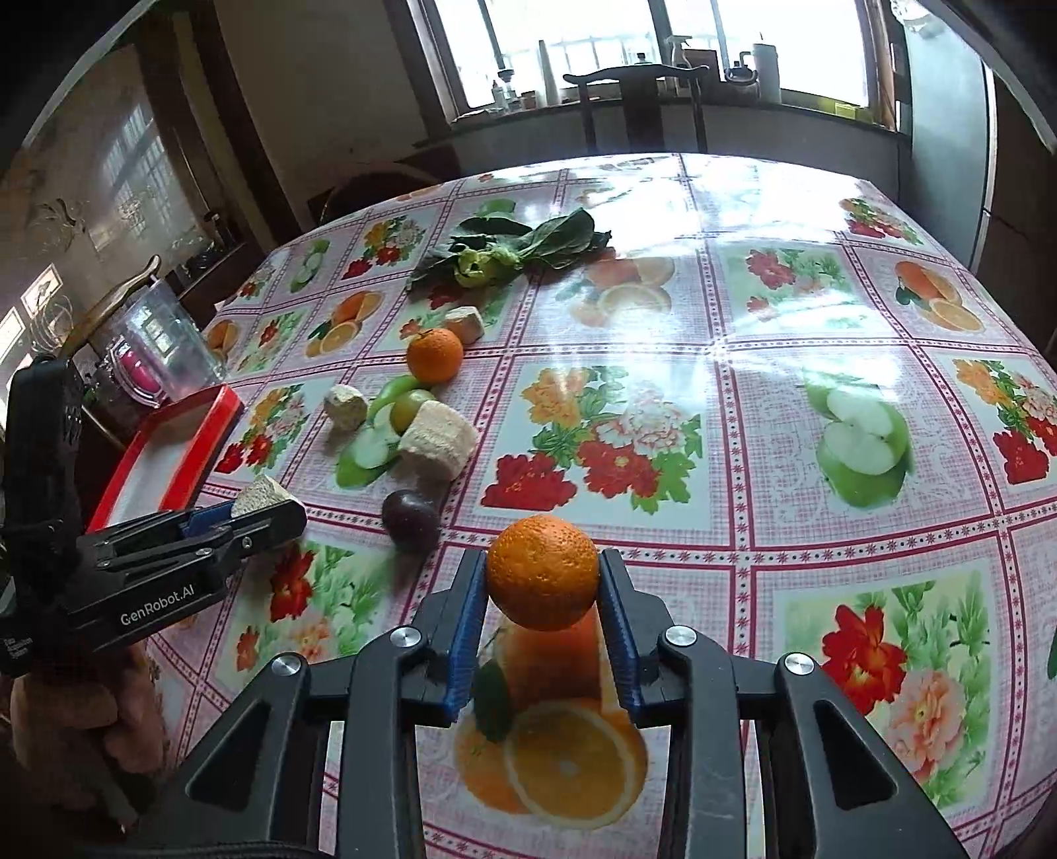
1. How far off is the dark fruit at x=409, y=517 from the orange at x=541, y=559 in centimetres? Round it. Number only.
7
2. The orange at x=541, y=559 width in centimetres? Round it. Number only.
3
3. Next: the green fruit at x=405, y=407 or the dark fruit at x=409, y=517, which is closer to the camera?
dark fruit
